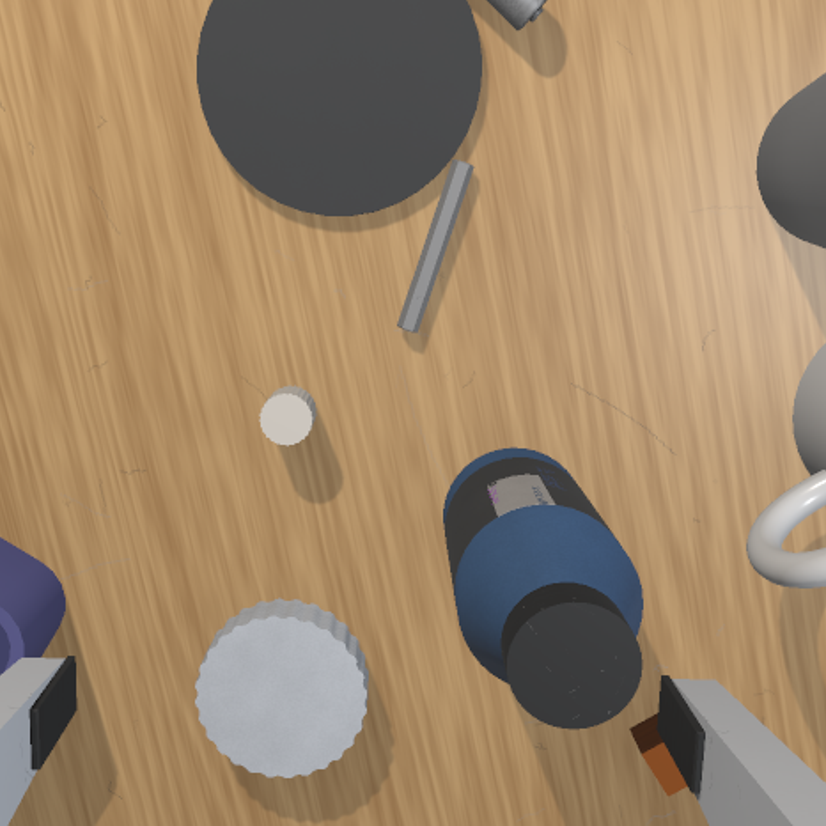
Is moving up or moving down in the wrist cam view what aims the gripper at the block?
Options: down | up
down

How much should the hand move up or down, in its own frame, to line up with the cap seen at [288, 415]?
Up by 0.8 centimetres

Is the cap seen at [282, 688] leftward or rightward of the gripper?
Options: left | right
left

